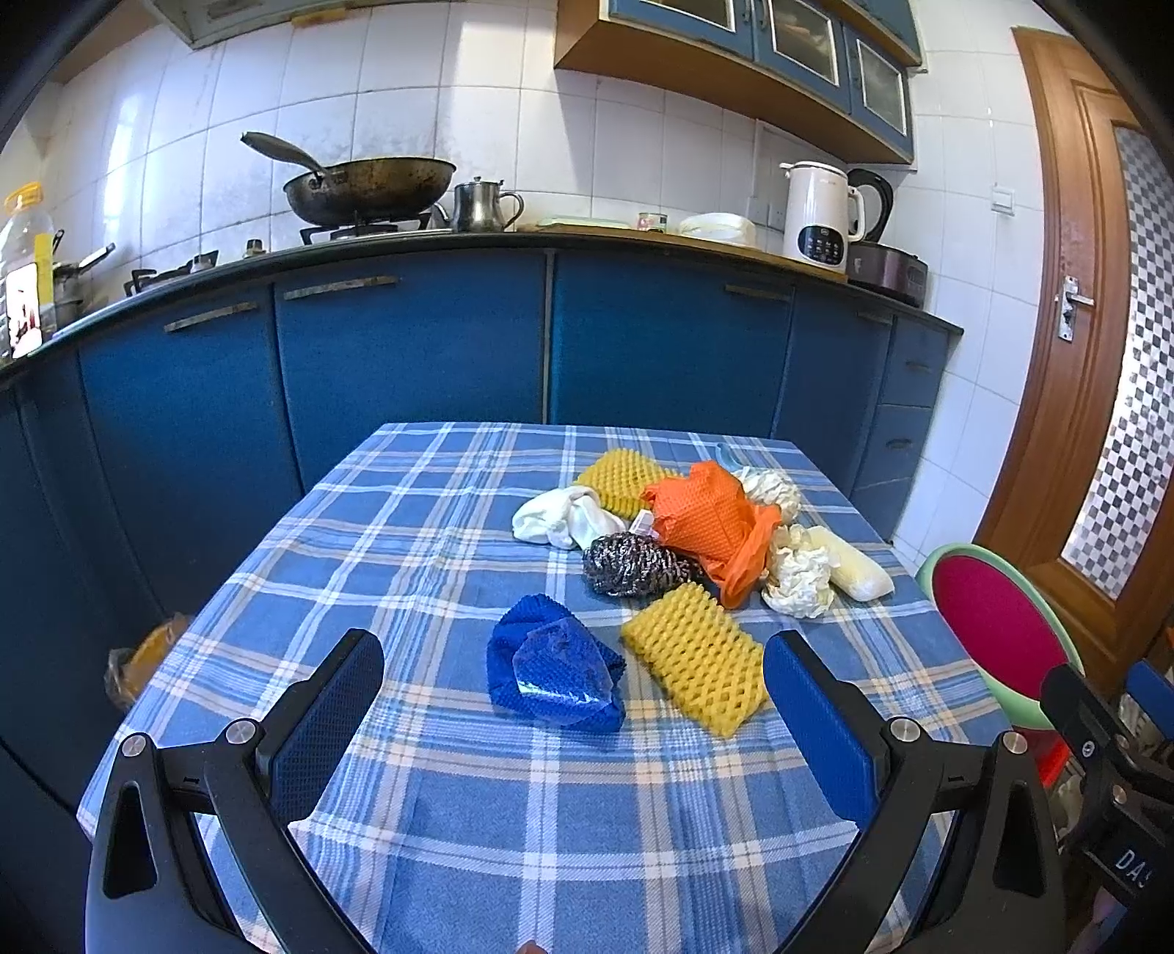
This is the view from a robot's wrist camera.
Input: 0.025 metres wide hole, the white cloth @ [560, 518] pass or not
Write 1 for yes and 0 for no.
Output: 0
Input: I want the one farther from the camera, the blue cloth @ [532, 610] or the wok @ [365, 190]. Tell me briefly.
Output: The wok is the farther one.
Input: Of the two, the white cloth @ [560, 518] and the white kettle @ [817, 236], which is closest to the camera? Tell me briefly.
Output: The white cloth, it seems.
